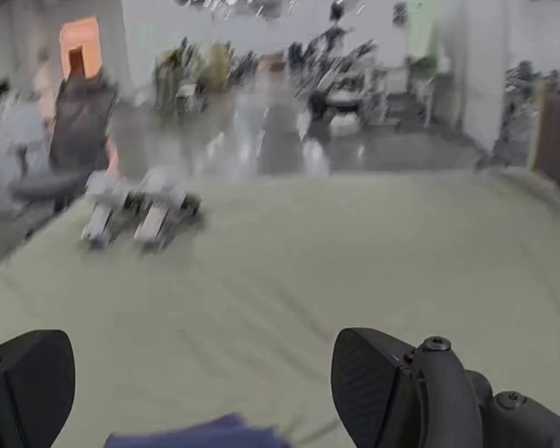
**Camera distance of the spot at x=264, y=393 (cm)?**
45.9 centimetres.

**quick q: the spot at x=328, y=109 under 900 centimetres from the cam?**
Yes.

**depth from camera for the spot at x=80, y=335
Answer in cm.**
52.6 centimetres.

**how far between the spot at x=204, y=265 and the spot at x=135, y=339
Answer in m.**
0.259 metres.

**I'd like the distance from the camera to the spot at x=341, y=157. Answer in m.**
2.880 metres.

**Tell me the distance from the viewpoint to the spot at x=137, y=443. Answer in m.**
0.312 metres.

